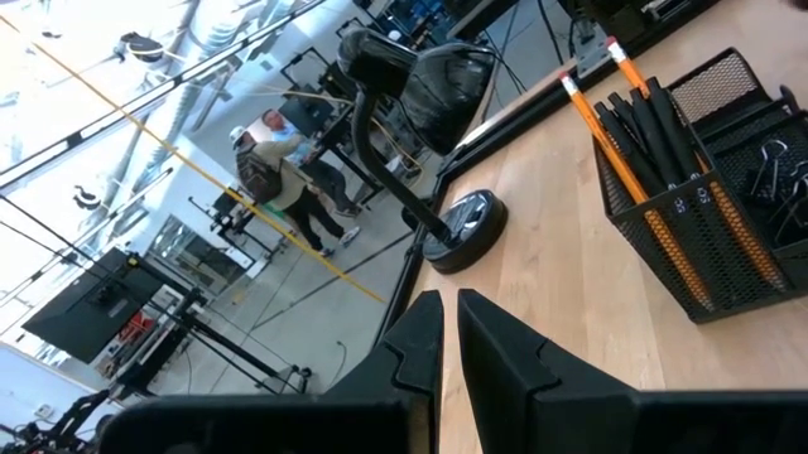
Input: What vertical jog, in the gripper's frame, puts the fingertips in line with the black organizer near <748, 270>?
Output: 0.037 meters down
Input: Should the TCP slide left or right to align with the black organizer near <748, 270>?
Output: right
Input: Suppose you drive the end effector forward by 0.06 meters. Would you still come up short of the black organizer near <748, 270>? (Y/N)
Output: Y
